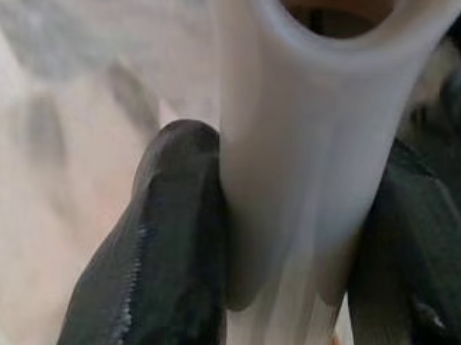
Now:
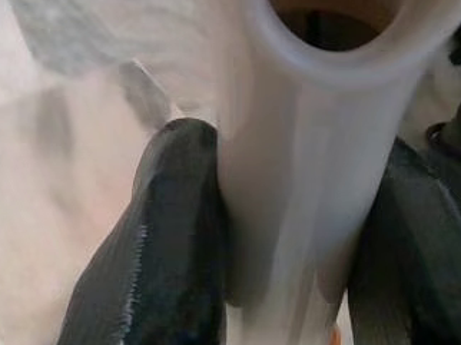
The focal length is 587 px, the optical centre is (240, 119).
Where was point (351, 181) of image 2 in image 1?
on the gripper
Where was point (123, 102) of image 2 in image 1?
[112, 103]
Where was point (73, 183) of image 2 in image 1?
[69, 187]
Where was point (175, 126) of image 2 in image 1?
on the gripper
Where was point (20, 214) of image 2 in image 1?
[20, 220]
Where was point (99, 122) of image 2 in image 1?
[90, 125]
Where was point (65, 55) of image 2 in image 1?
[51, 60]
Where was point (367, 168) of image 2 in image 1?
on the gripper
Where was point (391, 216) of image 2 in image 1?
on the gripper
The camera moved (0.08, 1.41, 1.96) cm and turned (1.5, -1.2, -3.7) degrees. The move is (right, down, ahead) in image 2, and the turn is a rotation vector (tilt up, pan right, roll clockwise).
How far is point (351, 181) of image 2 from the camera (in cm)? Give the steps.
In image 1: it moves with the camera, so can't triangulate
Depth ≈ 6.8 cm
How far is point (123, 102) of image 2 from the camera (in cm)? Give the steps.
In image 1: (112, 103)
Lens distortion: small
Corrected for the turn = (112, 103) rotated by (-1.5, 1.2, 3.7) degrees = (126, 111)
Parallax in y = 111 − 102 = 9 px, too small to triangulate
Depth ≈ 98.1 cm
